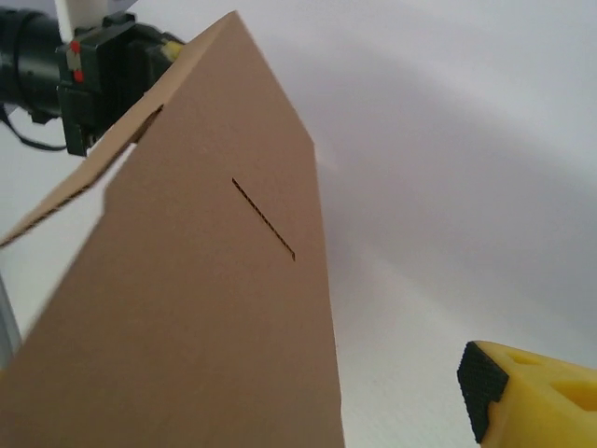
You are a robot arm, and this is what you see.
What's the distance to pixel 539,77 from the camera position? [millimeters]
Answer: 310mm
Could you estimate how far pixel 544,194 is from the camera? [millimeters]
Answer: 270mm
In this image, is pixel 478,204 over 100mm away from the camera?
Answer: yes
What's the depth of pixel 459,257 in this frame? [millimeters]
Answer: 272mm
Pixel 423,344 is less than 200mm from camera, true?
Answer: no
